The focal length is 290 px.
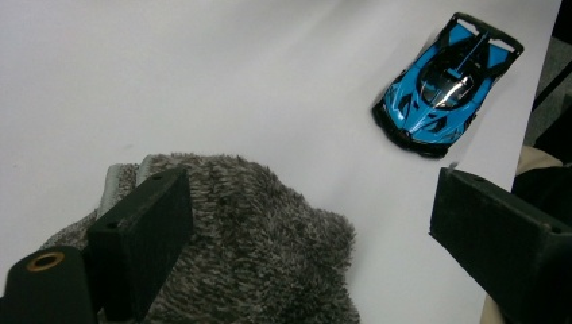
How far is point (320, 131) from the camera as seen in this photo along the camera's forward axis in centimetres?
23.2

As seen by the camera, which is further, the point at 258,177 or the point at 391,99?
the point at 391,99

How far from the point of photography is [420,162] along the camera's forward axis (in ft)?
0.746

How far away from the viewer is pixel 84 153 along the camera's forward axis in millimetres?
204

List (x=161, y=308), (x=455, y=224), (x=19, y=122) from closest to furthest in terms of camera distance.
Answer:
(x=455, y=224), (x=161, y=308), (x=19, y=122)

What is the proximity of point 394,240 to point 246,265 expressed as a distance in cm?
11.7

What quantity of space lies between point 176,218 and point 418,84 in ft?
0.721

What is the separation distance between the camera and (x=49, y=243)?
0.479 feet

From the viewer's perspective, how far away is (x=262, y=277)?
4.71 inches

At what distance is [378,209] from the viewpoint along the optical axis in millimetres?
205

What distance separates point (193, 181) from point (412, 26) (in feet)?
0.941

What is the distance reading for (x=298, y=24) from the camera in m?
0.293

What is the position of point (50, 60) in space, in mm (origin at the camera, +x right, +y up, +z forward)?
(-196, 85, 241)

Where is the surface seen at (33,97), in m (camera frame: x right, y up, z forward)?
(-0.194, 0.049, 0.222)

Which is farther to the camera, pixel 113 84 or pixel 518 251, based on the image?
pixel 113 84

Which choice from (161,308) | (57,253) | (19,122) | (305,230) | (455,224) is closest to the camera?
(57,253)

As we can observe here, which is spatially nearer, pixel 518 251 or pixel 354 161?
pixel 518 251

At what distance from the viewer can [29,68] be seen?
235 mm

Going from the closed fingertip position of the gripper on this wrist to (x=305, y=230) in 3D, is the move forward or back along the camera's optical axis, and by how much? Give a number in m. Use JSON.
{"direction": "forward", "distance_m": 0.039}

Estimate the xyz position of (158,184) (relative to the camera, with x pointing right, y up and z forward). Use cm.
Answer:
(-3.5, -0.6, 8.1)

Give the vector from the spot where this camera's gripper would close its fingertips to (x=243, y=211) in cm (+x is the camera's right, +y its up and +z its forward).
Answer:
(-2.9, -1.5, 2.0)

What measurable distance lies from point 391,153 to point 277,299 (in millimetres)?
152

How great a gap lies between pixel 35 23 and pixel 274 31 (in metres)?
0.212

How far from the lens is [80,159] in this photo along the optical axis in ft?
0.663

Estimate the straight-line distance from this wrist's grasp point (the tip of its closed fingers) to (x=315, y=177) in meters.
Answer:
0.100

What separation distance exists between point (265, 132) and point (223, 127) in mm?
32

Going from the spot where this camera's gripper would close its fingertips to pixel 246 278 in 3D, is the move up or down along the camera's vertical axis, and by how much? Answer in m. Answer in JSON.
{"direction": "down", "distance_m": 0.040}
